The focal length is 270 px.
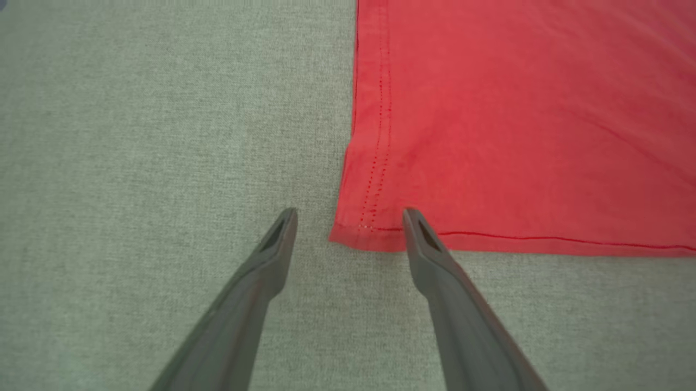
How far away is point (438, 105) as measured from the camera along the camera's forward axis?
13.3 centimetres

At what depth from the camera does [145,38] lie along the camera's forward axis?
0.487 feet

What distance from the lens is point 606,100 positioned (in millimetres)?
139

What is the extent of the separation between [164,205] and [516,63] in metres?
0.196

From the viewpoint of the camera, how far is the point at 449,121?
13.1cm

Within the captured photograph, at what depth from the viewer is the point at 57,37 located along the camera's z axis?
0.154 metres

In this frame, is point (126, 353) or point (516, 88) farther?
point (516, 88)

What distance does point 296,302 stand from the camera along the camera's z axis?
112 mm

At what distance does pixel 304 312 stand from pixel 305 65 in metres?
0.122

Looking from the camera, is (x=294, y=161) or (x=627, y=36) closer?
(x=294, y=161)

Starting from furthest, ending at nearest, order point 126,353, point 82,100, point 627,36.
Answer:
point 627,36 → point 82,100 → point 126,353

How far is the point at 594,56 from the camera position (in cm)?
14.9

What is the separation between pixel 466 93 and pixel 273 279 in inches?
5.06

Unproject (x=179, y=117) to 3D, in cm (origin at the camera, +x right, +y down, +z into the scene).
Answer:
(-8.3, -3.6, 13.1)

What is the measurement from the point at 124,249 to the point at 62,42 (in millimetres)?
145

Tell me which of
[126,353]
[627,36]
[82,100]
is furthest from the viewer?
[627,36]

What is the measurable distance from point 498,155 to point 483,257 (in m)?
0.050

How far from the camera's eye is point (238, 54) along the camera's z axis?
0.469 ft

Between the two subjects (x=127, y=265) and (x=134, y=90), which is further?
(x=134, y=90)

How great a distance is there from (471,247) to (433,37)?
117 mm

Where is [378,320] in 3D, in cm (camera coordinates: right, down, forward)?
(1.4, 5.7, 11.2)

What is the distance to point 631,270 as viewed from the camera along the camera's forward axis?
11.8 centimetres

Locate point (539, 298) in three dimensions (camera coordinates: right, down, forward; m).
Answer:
(0.087, 0.050, 0.115)
